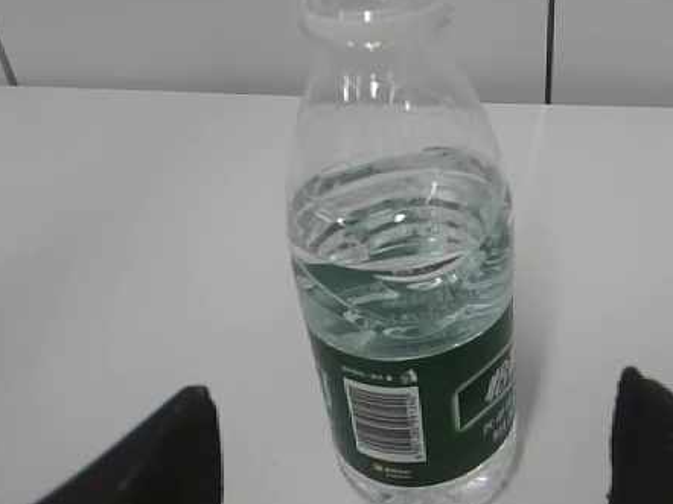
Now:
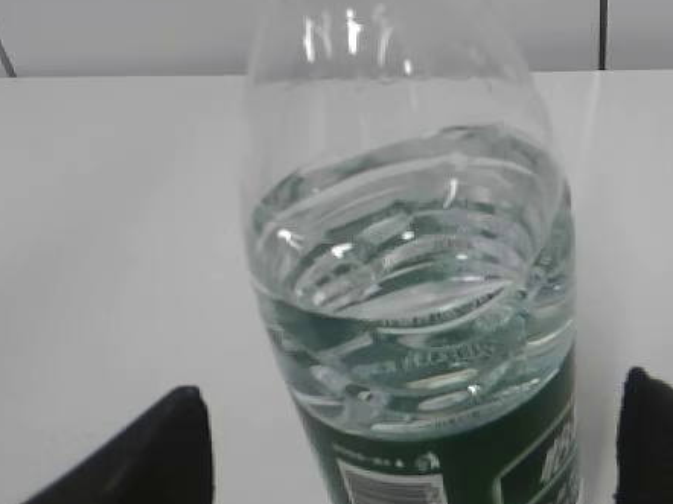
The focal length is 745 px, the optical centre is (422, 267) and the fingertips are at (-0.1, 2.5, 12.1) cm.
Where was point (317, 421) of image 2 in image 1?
[327, 348]
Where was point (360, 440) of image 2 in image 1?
[361, 361]
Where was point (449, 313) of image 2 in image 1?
[425, 269]
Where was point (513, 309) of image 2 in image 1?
[468, 273]
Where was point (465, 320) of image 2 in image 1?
[436, 274]
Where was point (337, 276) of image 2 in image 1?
[340, 250]
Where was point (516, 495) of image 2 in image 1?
[468, 408]
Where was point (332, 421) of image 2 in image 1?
[339, 345]
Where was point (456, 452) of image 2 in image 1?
[427, 371]
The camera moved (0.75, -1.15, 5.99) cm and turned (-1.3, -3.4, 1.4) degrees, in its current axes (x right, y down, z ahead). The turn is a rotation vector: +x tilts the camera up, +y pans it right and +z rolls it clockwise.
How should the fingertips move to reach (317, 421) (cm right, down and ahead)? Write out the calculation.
Same point in image 1: (327, 348)
Lens distortion: small
With the camera's turn undone = (327, 348) rotated by (1.3, 3.4, -1.4) degrees = (374, 332)
Disparity in y = 332 − 421 = -89 px
Pixels from centre = 332 − 267 = 65 px
Depth = (focal length × move down − pixels from centre × move ahead) ÷ disparity = (745 × (-1.15) − 65 × 5.99) ÷ (-89) = (-856.75 − 389.35) ÷ (-89) = -1246.1 ÷ (-89) = 14.0 cm
Right of the camera = (x − centre x) × depth ÷ focal length = (317 − 422) × 14.0 ÷ 745 = -2.0 cm
Down from the camera = (y − centre y) × depth ÷ focal length = (421 − 267) × 14.0 ÷ 745 = 2.9 cm
Offset = (right, down, depth) − fingertips = (-2.0, 2.9, 14.0) − (-0.1, 2.5, 12.1) = (-1.9, 0.4, 1.9) cm
If I closed now, would that point be between the fingertips? no
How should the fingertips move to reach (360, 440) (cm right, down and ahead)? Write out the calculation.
Same point in image 1: (361, 361)
Lens distortion: small
With the camera's turn undone = (361, 361) rotated by (1.3, 3.4, -1.4) degrees = (408, 345)
Disparity in y = 345 − 440 = -95 px
Pixels from centre = 345 − 267 = 78 px
Depth = (focal length × move down − pixels from centre × move ahead) ÷ disparity = (745 × (-1.15) − 78 × 5.99) ÷ (-95) = (-856.75 − 467.22) ÷ (-95) = -1323.97 ÷ (-95) = 13.9 cm
Right of the camera = (x − centre x) × depth ÷ focal length = (360 − 422) × 13.9 ÷ 745 = -1.2 cm
Down from the camera = (y − centre y) × depth ÷ focal length = (440 − 267) × 13.9 ÷ 745 = 3.2 cm
Offset = (right, down, depth) − fingertips = (-1.2, 3.2, 13.9) − (-0.1, 2.5, 12.1) = (-1.1, 0.7, 1.8) cm
If I closed now, would that point be between the fingertips? maybe
